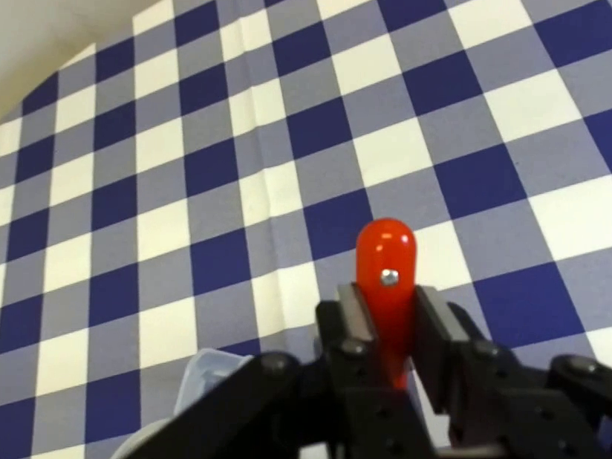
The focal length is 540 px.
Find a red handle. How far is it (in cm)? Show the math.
Position in the image: (385, 241)
Endpoints: (365, 302), (413, 303)
Size in pixels = sqrt((413 - 365)**2 + (303 - 302)**2) = 48 px
True size ~ 1.4 cm
Depth = focal length * true size / size in pixels = 540 * 1.4 / 48 = 15.8 cm
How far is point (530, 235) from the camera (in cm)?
30.6
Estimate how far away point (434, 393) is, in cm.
13.9
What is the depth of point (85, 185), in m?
0.47
